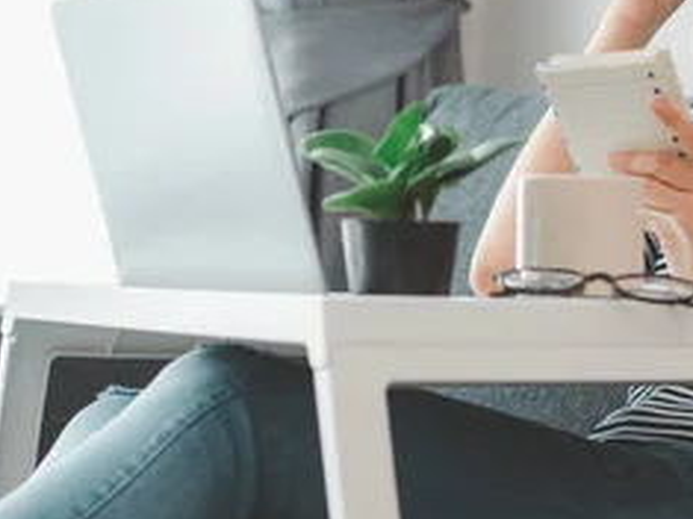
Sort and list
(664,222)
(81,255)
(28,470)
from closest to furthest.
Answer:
(664,222) → (28,470) → (81,255)

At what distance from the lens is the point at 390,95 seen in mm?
2907

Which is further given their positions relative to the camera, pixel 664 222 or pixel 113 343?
pixel 113 343

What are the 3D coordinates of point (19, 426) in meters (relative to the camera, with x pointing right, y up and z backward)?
(-0.26, -0.13, -1.79)

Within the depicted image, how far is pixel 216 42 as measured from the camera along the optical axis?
4.49 feet

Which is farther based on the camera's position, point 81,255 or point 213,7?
point 81,255

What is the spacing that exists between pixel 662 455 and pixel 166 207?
1.25ft

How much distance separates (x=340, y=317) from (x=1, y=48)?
1.64 meters

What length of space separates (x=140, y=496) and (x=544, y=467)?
278mm

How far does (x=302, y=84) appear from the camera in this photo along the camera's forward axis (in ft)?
9.30

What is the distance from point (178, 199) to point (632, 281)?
345 mm

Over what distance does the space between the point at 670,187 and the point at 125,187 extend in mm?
403

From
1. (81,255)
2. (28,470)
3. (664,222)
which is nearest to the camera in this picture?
(664,222)

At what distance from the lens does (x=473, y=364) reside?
4.05ft

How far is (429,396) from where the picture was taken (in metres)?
1.45

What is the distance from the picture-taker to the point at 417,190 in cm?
142

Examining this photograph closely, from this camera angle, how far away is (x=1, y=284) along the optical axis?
9.12 ft

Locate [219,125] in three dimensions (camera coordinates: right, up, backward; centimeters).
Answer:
(-8, 8, -140)

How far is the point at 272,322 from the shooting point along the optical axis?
4.06 feet

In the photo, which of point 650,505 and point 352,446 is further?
point 650,505

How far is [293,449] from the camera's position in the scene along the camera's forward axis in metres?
1.39

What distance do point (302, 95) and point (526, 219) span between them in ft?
4.99

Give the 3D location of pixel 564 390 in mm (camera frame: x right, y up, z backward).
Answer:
(191, -115, -1955)
